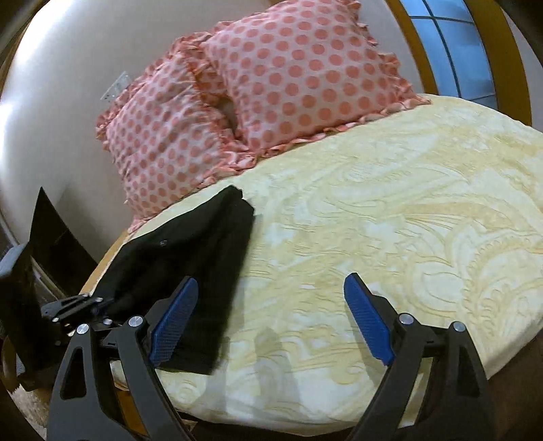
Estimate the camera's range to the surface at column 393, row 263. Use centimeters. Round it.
Roughly 13 cm.
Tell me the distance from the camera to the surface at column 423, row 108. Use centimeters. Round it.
It's about 30 cm away.
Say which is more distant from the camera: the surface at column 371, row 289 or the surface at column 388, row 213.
The surface at column 388, row 213 is farther.
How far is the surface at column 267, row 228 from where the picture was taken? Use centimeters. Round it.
Depth: 23 cm.
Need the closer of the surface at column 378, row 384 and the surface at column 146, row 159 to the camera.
The surface at column 378, row 384 is the nearer one.
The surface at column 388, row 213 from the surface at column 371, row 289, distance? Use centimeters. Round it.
The distance is about 8 cm.
